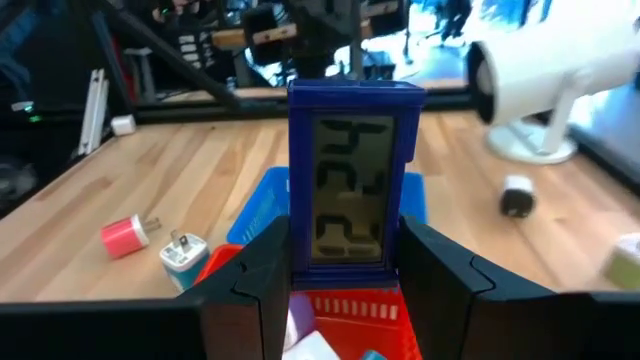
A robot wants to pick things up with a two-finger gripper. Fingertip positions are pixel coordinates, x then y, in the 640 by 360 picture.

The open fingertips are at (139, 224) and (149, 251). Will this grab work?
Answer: Yes

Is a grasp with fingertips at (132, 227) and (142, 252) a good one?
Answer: Yes

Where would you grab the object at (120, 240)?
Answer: [[102, 251], [161, 231]]

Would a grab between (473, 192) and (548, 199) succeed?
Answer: Yes

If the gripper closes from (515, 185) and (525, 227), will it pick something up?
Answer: Yes

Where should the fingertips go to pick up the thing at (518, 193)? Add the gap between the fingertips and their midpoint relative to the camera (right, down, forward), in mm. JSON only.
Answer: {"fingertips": [[487, 201], [537, 205]], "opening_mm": 48, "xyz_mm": [202, 28, 338]}

